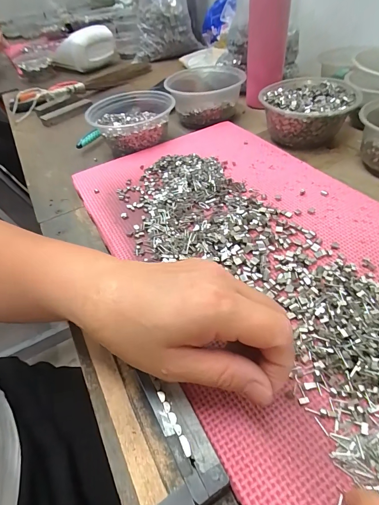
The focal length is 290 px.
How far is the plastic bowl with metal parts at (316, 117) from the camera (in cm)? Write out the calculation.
Endpoints: (258, 99), (362, 99)
Actual size ≈ 15.5 cm
Size in the image = 362 − 258 = 104 px
Depth = focal length × actual size ÷ size in the image = 290 × 15.5 ÷ 104 = 43.2 cm
